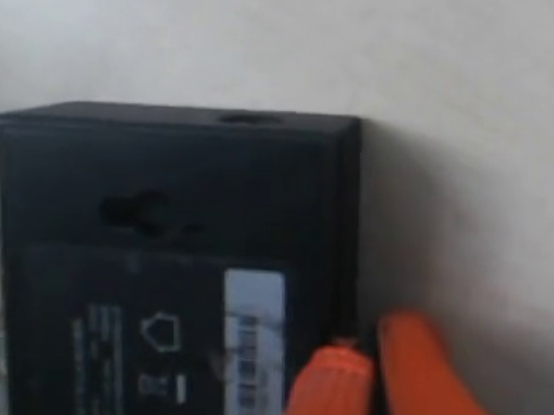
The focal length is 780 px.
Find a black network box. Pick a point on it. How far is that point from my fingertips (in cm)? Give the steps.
Where the fingertips would meet: pixel (382, 390), depth ≈ 12.0 cm
Black network box: pixel (179, 242), depth ≈ 11.0 cm
Forward = object depth - fingertip depth = 11.0 - 12.0 = -1.0 cm
Right of the fingertips ≈ -2.9 cm
Down from the fingertips ≈ -2.4 cm
Distance = sqrt(forward^2 + right^2 + down^2) = sqrt((-1.0)^2 + (-2.9)^2 + (-2.4)^2) = 3.9 cm
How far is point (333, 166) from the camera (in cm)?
10.7
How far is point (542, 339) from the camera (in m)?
0.134
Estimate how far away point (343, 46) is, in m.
0.133
